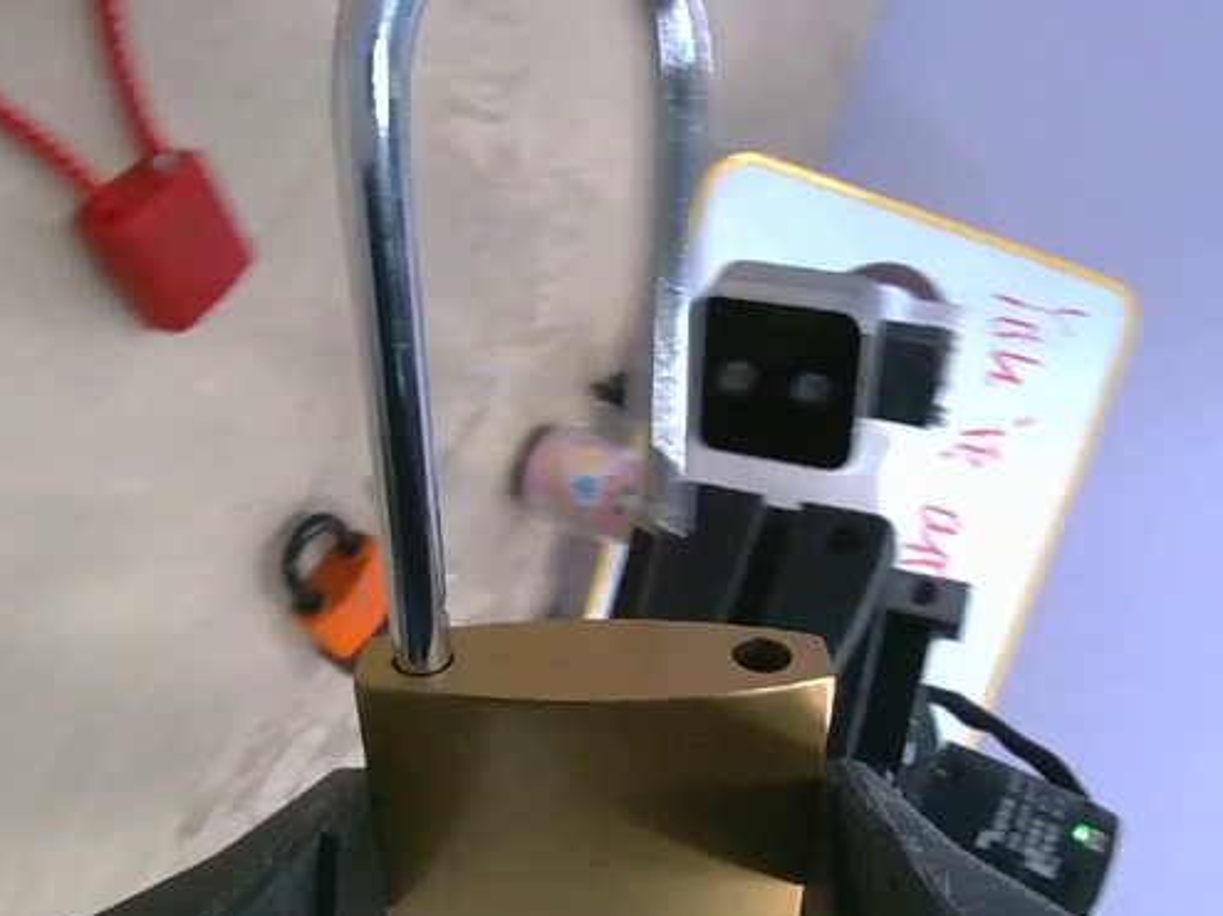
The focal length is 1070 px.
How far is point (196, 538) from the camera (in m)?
0.325
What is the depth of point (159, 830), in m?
0.364
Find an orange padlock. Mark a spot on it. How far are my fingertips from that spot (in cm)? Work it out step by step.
Where the fingertips would meet: pixel (608, 784), depth ≈ 14.8 cm
Orange padlock: pixel (337, 587), depth ≈ 38.0 cm
Forward = object depth − fingertip depth = 38.0 − 14.8 = 23.2 cm
Right of the fingertips ≈ -10.9 cm
Down from the fingertips ≈ -3.1 cm
Straight-line distance = √(forward² + right² + down²) = √(23.2² + (-10.9)² + (-3.1)²) = 25.8 cm
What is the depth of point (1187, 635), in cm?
72.0
